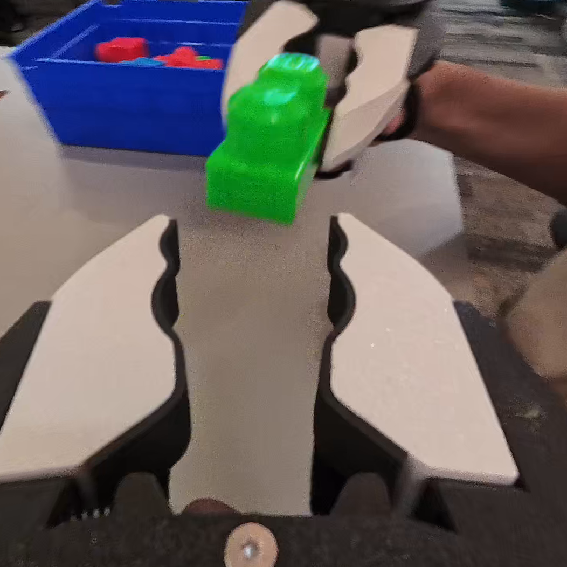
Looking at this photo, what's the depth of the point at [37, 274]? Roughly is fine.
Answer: Around 34 centimeters.
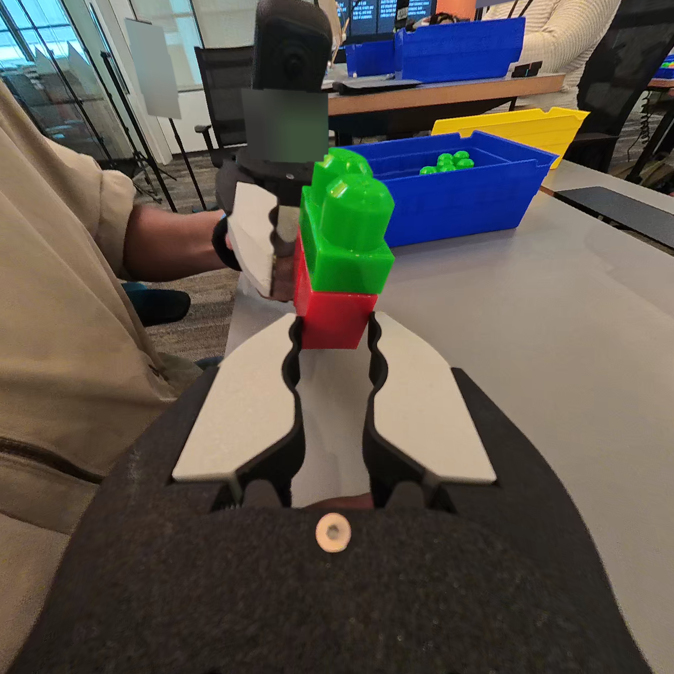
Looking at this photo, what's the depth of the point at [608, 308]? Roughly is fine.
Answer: Around 31 centimeters.
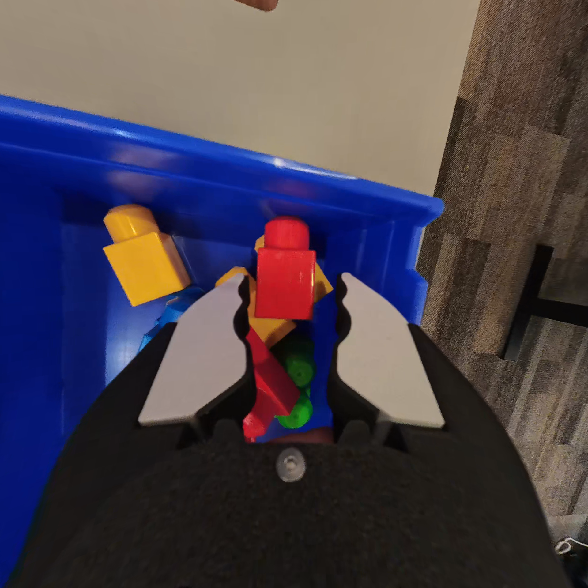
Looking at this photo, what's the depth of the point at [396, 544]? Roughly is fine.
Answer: Around 4 centimeters.
